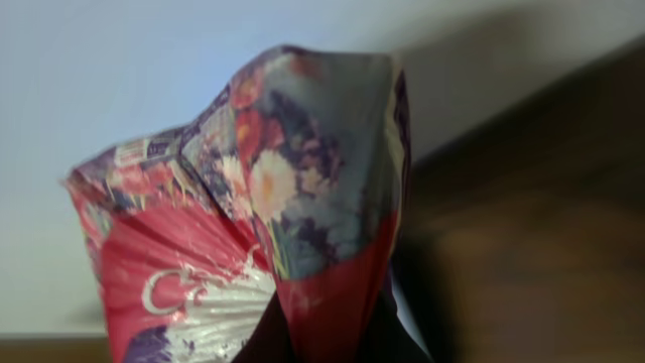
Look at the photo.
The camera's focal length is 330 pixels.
Need depth of the point at column 152, row 94 from the camera. I need it in millimeters. No need to be exact. 207
Please tell me the depth of the point at column 439, row 202 as seen from the camera. I need it in millimeters. No need to be exact. 272
What's the range from the camera to the point at column 57, row 38? I need it in millimeters. No need to be exact. 186
Where along the depth axis is the point at column 118, row 49, counting from the camera? I need it in millimeters. No need to be exact. 187
Which of the point at column 494, row 156 and the point at column 546, row 52 is the camera farther from? point at column 494, row 156
How far does the camera sit from the point at column 585, row 124? I need it in millimeters. No need to be exact. 212
How long would a straight line from the point at column 152, row 94 to the point at column 585, row 124 be? I need it in millimeters. No need to be exact. 281
